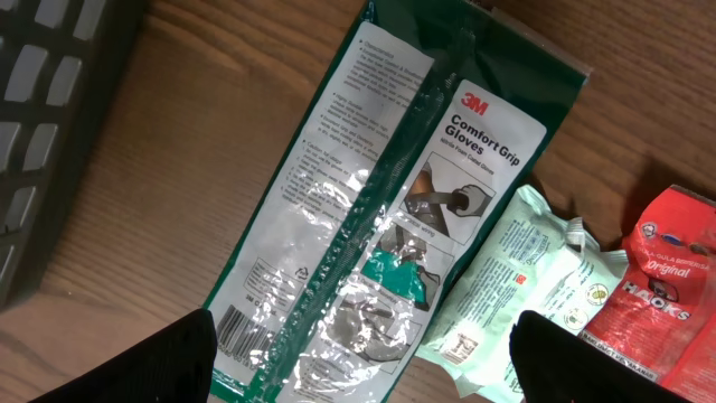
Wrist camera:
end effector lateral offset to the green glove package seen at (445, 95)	Right by 50 mm
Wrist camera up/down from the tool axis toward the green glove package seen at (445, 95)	Up
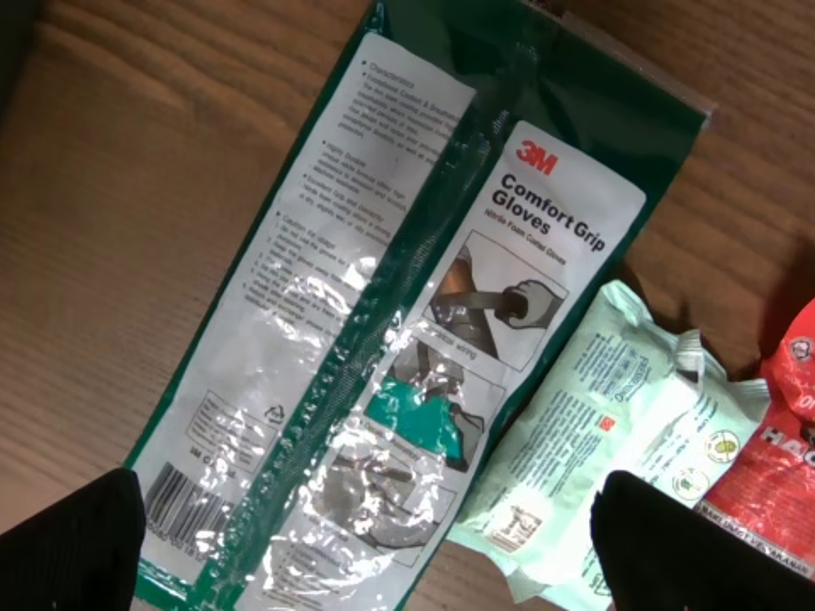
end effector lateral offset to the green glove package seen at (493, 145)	Right by 50 mm
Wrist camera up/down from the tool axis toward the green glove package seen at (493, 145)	Up
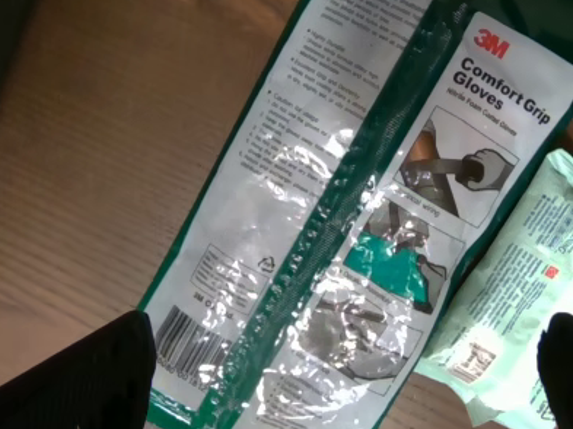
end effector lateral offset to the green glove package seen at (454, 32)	Right by 50 mm
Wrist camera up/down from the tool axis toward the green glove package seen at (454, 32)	Up
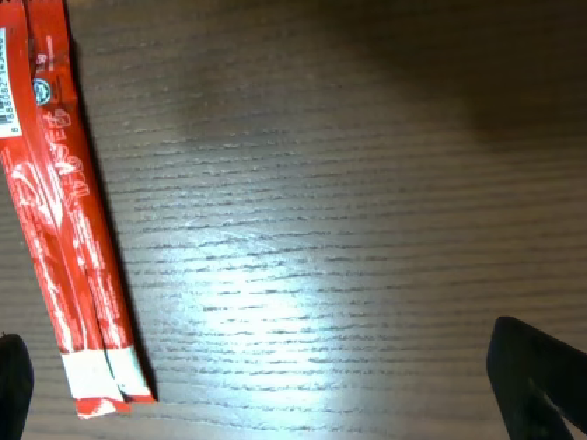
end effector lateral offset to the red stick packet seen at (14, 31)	Left by 71 mm
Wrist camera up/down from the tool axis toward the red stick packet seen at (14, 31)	Up
